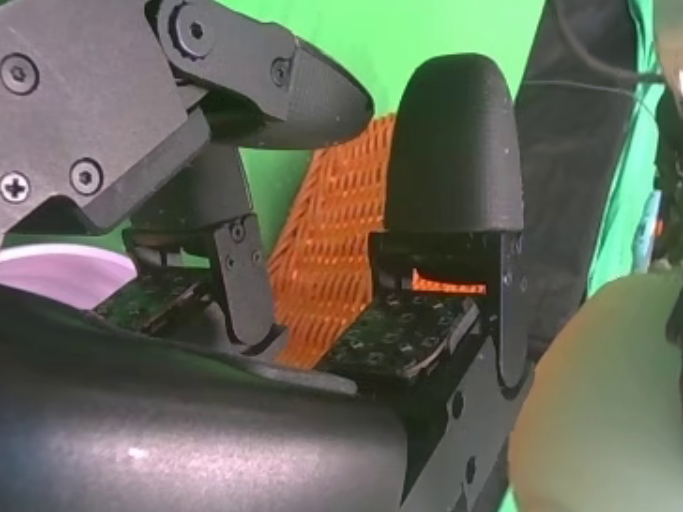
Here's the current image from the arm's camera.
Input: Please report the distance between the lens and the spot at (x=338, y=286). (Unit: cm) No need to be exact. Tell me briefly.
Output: From the lens, the spot at (x=338, y=286) is about 34 centimeters away.
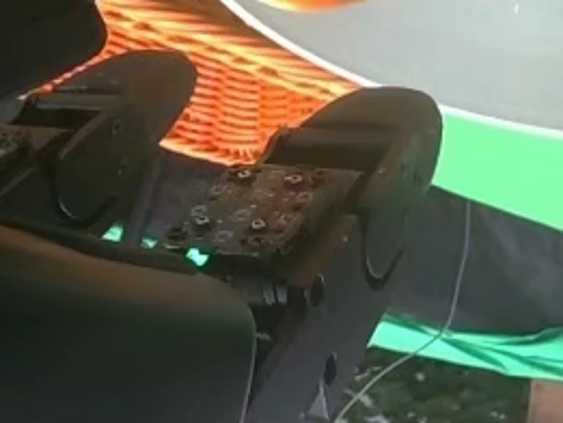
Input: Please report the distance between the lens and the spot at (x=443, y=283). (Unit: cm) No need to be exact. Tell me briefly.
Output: From the lens, the spot at (x=443, y=283) is about 110 centimeters away.
